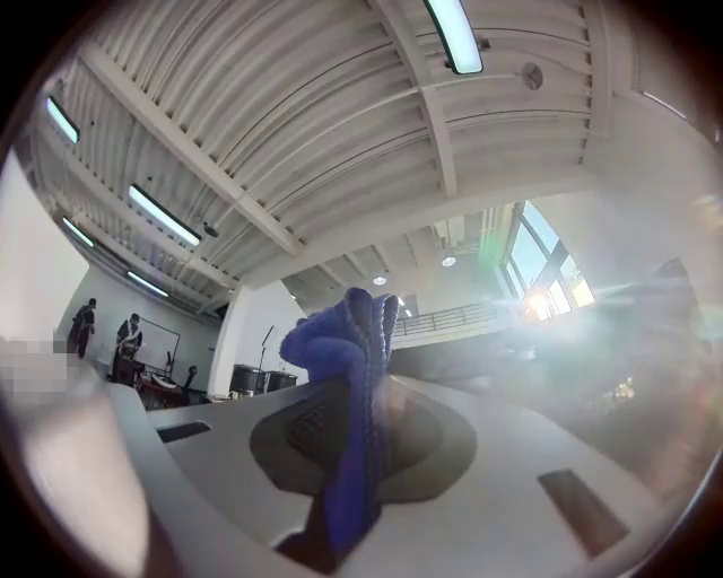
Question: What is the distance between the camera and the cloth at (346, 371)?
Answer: 7.9 centimetres.

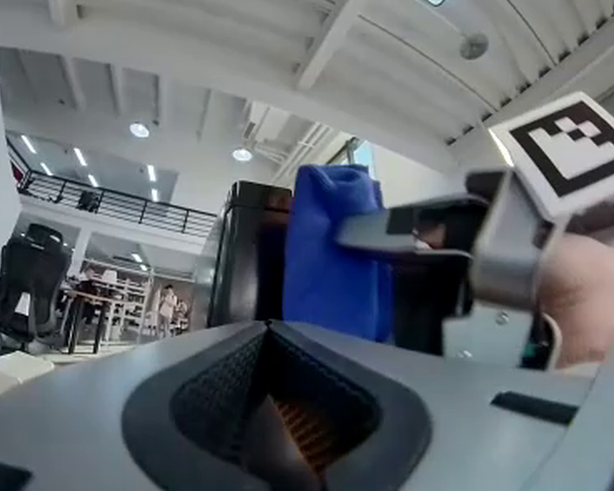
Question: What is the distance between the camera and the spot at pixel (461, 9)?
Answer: 117.4 centimetres.

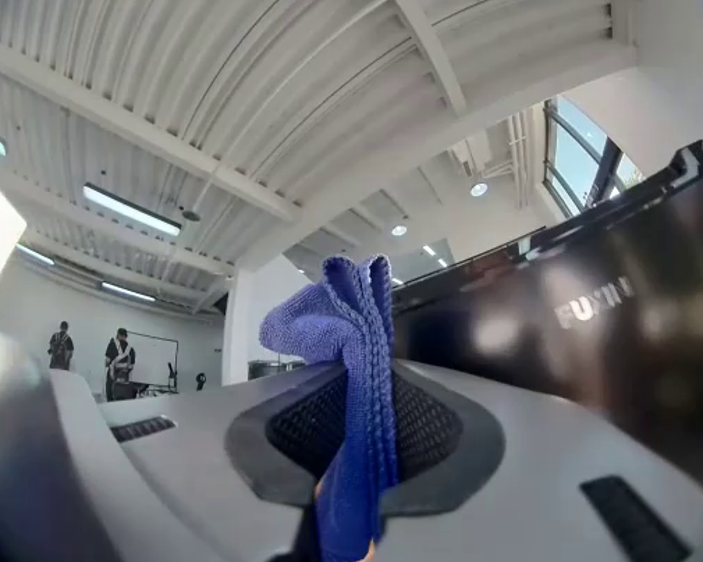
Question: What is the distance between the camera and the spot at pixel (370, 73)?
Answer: 106.2 centimetres.

